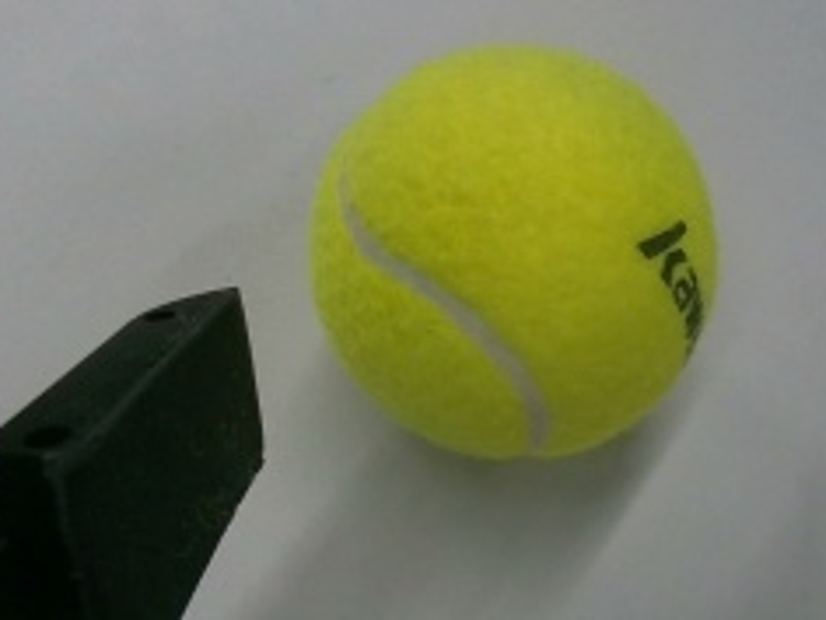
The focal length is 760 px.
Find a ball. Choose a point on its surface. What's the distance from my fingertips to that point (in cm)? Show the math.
Where the fingertips would meet: at (558, 363), depth ≈ 10.8 cm
Ball: at (516, 246), depth ≈ 9.7 cm
Ahead = object depth − fingertip depth = 9.7 − 10.8 = -1.1 cm
Right of the fingertips ≈ -0.6 cm
Down from the fingertips ≈ -1.4 cm
Distance = √(ahead² + right² + down²) = √((-1.1)² + (-0.6)² + (-1.4)²) = 1.9 cm
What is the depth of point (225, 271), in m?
0.155
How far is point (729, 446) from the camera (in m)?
0.157
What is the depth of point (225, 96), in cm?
17.3
